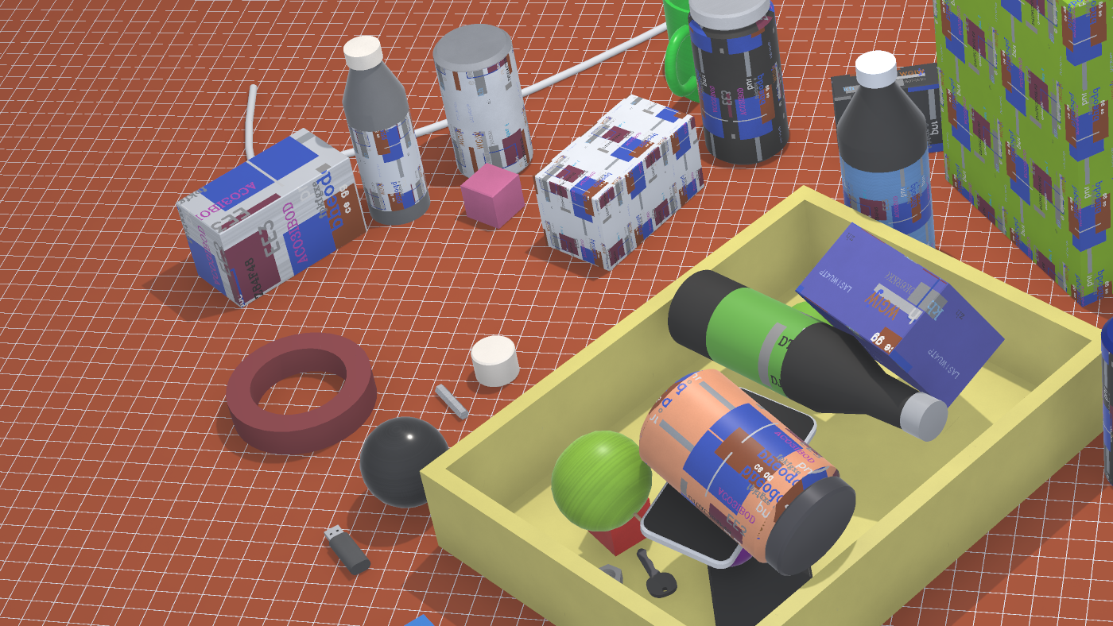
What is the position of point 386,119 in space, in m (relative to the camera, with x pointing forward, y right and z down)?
(2.135, -0.137, -0.157)

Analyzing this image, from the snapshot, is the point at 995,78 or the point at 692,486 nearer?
the point at 692,486

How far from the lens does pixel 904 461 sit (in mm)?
1893

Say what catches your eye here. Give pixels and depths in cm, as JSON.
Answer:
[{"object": "bottle", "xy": [795, 354], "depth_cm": 185.3}, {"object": "can", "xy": [482, 98], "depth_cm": 216.8}]

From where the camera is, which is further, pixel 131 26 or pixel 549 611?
pixel 131 26

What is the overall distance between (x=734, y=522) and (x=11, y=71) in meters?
1.033

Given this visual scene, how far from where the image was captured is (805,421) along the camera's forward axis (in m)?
1.842

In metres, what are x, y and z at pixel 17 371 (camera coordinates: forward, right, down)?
(2.130, -0.435, 0.047)

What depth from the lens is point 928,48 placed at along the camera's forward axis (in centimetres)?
228.0

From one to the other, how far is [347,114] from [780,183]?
35.9 centimetres

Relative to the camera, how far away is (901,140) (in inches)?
77.08

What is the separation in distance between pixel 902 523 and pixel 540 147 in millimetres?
630

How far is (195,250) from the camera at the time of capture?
216.3 cm

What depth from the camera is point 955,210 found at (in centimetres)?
210.6

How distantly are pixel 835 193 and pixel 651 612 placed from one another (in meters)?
0.543

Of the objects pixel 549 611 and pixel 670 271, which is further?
pixel 670 271

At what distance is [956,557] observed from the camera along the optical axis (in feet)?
5.957

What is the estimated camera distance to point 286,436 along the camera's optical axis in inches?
78.38
